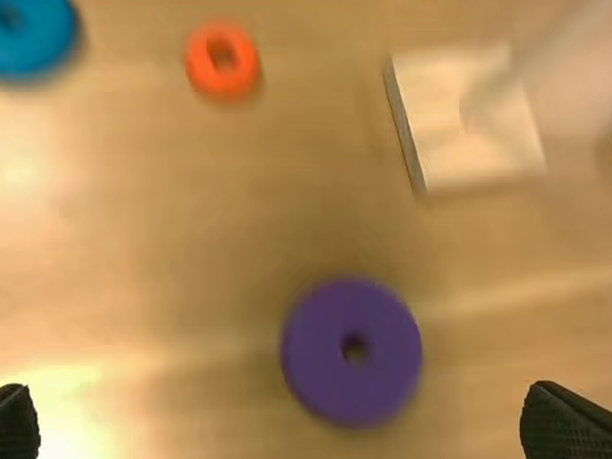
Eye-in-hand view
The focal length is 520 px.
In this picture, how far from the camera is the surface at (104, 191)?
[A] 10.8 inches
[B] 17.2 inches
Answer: A
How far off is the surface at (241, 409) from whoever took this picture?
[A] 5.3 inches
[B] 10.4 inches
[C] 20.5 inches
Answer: B
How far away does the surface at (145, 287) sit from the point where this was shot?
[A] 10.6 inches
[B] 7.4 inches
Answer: A
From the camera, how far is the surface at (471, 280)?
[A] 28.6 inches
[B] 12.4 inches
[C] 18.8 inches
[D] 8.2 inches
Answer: B
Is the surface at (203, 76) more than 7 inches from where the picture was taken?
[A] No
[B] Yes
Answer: B
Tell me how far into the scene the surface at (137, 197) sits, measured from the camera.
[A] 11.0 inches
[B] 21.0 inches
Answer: A
